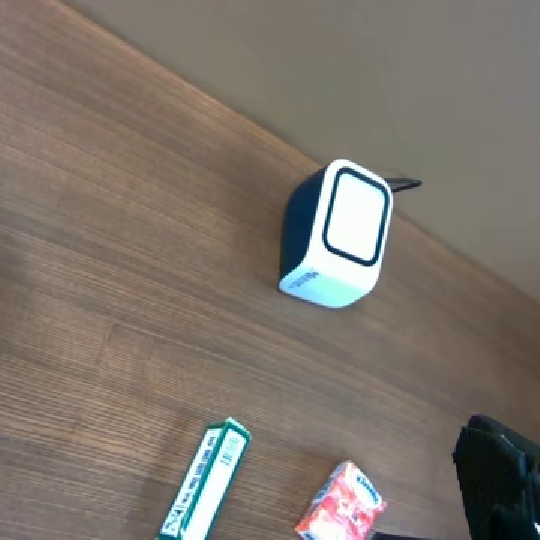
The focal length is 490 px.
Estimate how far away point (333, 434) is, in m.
0.46
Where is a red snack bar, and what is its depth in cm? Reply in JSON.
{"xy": [348, 504], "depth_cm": 40.9}
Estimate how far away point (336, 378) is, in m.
0.48
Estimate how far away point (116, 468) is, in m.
0.35
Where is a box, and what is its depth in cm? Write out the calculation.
Location: (215, 464)
Edges: (187, 474), (226, 493)
Span in pixels = √((226 - 187)² + (493 - 474)²) = 43 px
Actual span ≈ 3.2 cm
Distance from the camera = focal length × actual span / span in pixels = 490 × 3.2 / 43 = 36.5 cm
